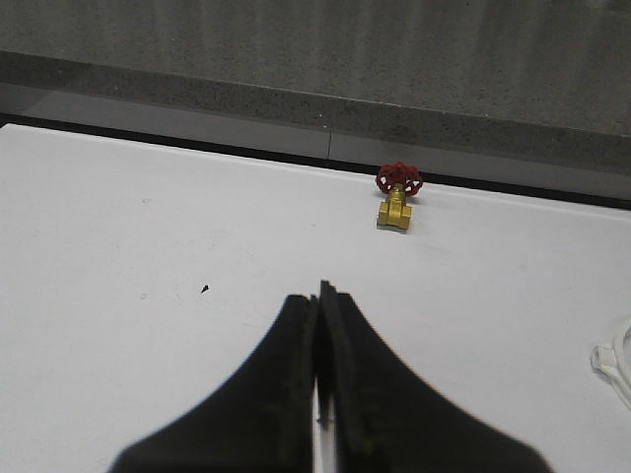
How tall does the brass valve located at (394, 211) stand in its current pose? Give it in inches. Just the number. 0.9
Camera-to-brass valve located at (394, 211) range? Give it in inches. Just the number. 20.2
